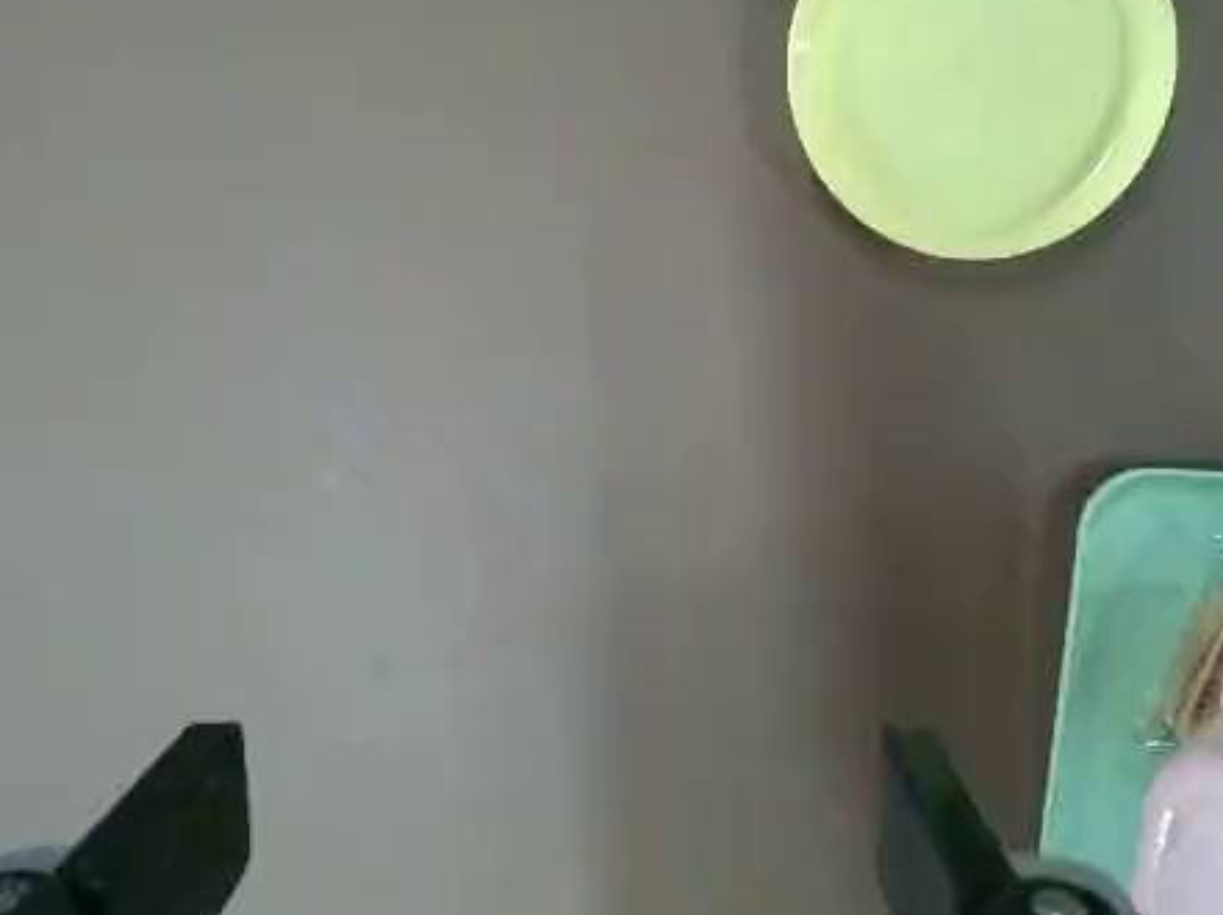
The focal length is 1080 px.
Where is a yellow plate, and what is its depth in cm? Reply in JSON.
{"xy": [983, 40], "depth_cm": 52.3}
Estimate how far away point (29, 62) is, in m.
0.536
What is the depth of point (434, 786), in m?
0.583
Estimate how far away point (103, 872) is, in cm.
10.7
